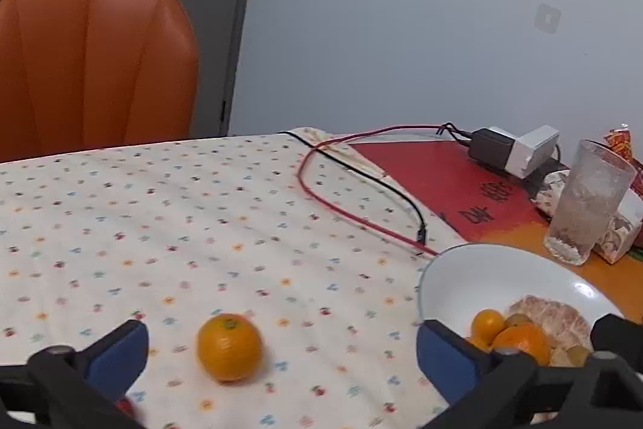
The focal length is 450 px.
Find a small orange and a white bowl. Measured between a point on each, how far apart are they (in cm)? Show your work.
Small orange: pixel (229, 347), depth ≈ 24.2 cm
White bowl: pixel (483, 265), depth ≈ 35.0 cm
Offset across the image ≈ 19.9 cm
Depth offset = 35.0 - 24.2 = 10.8 cm
Straight-line distance = √(offset across the image² + depth offset²) = √(19.9² + 10.8²) = 22.6 cm
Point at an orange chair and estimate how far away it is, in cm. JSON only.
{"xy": [85, 69], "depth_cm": 85.6}
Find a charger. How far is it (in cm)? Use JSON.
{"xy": [508, 147], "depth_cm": 58.3}
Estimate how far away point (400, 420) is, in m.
0.247
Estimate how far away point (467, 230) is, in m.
0.465
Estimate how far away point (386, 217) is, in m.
0.449
